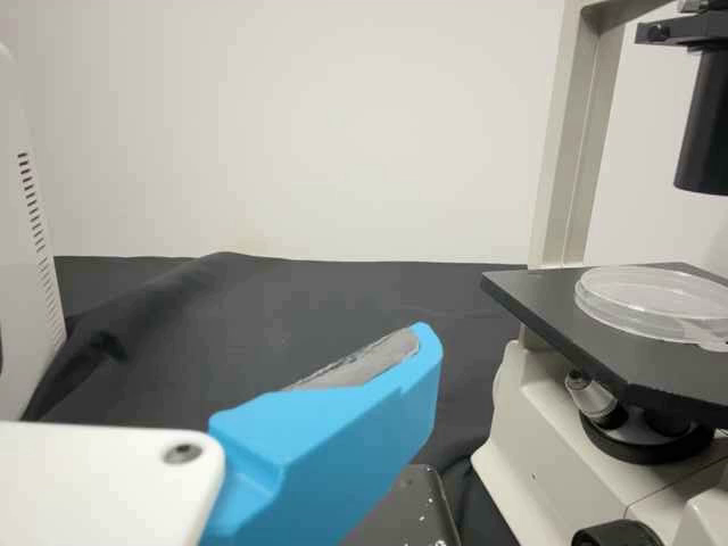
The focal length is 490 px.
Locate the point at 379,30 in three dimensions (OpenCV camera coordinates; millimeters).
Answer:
(25, -420, 866)

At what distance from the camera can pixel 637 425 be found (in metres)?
0.30

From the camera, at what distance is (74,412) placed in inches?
18.78

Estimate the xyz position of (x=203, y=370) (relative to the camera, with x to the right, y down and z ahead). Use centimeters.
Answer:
(-18.8, 11.4, 57.9)

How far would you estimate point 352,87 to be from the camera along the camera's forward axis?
89.7cm

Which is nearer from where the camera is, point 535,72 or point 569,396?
point 569,396

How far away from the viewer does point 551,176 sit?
40.4cm

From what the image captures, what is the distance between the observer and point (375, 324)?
707mm

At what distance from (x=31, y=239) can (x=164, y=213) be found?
1.625 ft

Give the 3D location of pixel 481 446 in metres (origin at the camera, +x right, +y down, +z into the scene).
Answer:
(0.102, 0.152, 0.434)

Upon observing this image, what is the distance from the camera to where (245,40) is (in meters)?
0.88

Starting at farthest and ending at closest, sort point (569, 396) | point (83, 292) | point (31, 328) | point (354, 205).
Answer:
1. point (354, 205)
2. point (83, 292)
3. point (31, 328)
4. point (569, 396)

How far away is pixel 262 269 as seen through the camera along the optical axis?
94.4cm

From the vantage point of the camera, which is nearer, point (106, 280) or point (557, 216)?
point (557, 216)

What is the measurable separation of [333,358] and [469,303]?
27.9 cm

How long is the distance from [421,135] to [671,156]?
447 mm

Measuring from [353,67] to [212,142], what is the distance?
0.969 feet

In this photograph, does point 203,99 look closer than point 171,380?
No

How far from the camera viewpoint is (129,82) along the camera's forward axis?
2.955 feet

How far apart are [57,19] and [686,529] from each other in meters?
1.09

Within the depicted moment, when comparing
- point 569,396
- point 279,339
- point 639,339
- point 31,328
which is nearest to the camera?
point 639,339

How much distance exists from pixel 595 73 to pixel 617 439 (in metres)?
0.26

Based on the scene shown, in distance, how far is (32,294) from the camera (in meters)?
0.49
